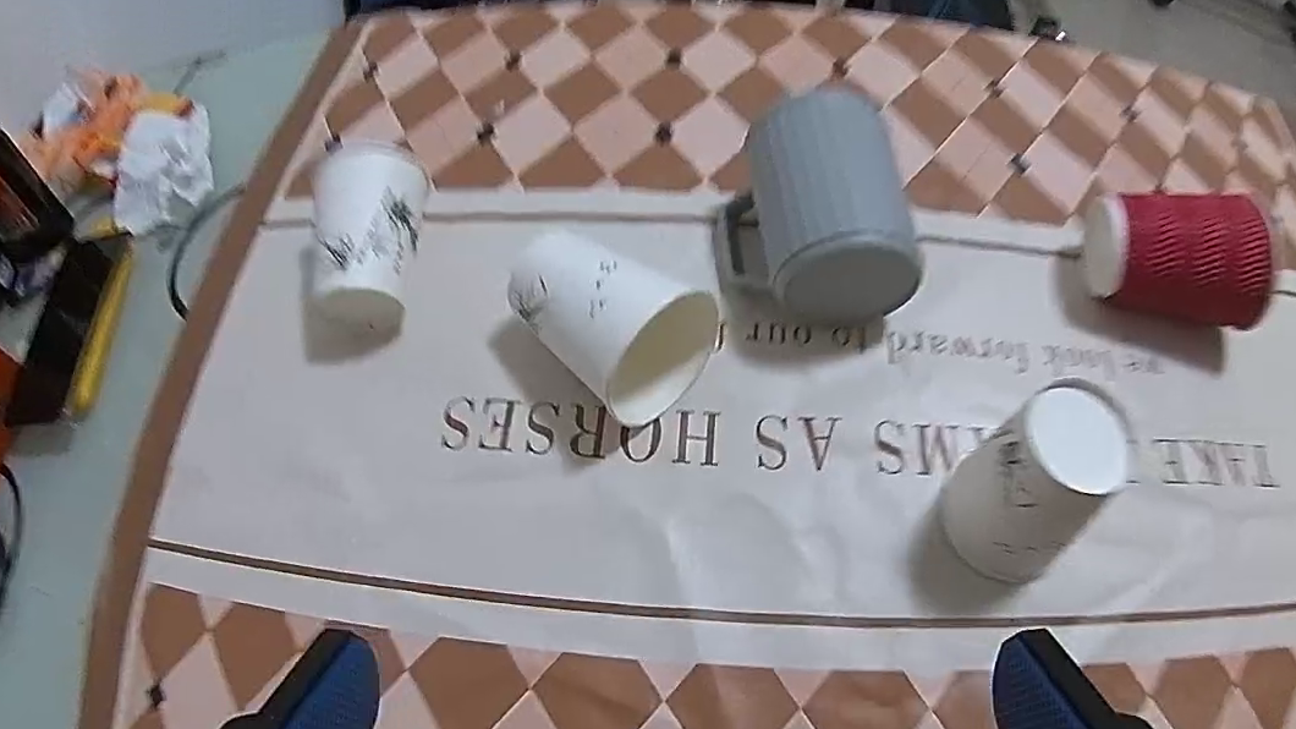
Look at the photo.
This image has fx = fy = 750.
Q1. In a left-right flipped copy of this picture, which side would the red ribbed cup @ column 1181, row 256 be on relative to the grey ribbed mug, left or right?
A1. left

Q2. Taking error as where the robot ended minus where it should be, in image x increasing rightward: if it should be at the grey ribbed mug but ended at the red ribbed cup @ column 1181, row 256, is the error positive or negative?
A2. positive

